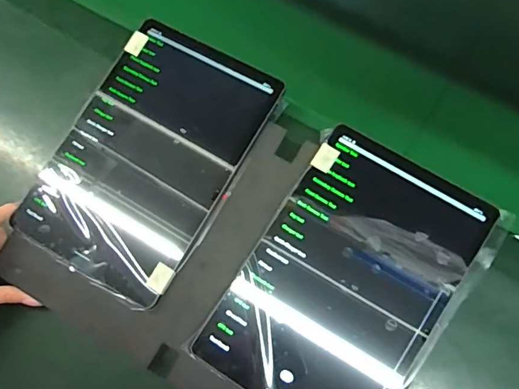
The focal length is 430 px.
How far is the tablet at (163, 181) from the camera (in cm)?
43.0
